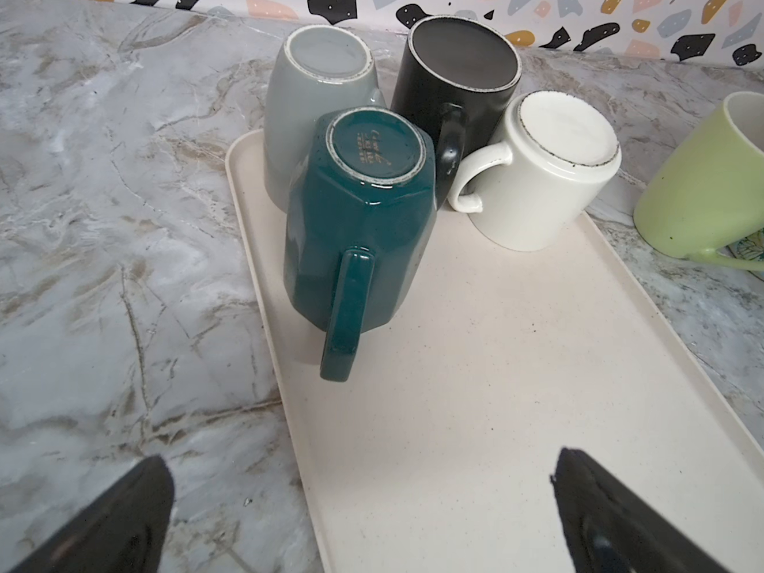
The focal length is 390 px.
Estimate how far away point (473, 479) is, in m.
0.214
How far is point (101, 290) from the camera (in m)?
0.238
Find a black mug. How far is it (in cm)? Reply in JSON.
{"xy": [459, 65], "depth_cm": 24.4}
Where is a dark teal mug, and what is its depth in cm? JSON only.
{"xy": [363, 181], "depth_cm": 16.2}
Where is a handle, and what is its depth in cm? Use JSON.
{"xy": [355, 270], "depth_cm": 17.7}
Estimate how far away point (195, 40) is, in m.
0.373
